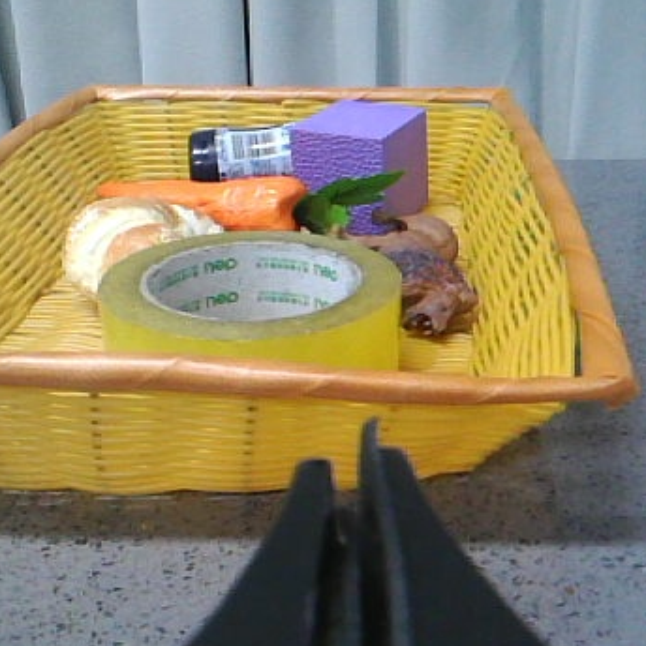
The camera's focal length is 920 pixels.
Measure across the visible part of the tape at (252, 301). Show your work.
Actual span ≈ 10.8 cm
Edges: (100, 284), (398, 306)
Span in the image = √((398 - 100)² + (306 - 284)²) = 299 px
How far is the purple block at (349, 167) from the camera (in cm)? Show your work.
Actual span ≈ 8.1 cm
Edges: (293, 167), (427, 167)
Span in the image = 427 - 293 = 134 px
Distance from the camera = focal length · actual span / span in the image = 920 · 8.1 / 134 = 55.6 cm
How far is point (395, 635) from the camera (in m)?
0.075
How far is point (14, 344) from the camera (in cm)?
40.9
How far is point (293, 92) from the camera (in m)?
0.623
